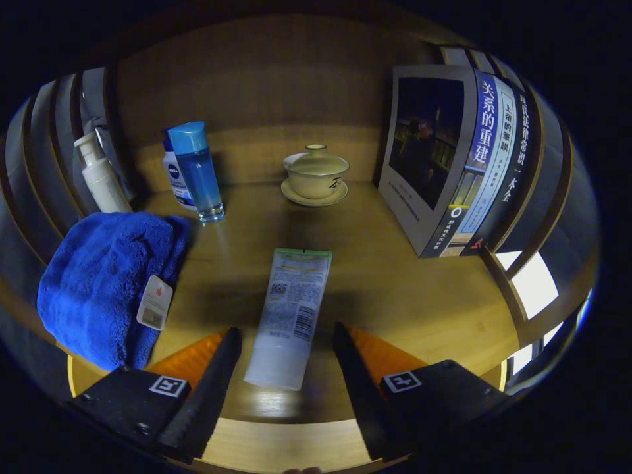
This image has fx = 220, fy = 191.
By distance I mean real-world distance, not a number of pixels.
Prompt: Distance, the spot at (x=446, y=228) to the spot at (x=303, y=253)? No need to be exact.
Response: 15 centimetres

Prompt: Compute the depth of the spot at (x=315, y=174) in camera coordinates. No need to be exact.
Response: 24 centimetres

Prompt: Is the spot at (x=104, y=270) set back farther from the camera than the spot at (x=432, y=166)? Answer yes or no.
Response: no

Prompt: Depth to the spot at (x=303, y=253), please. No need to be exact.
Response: 21 centimetres

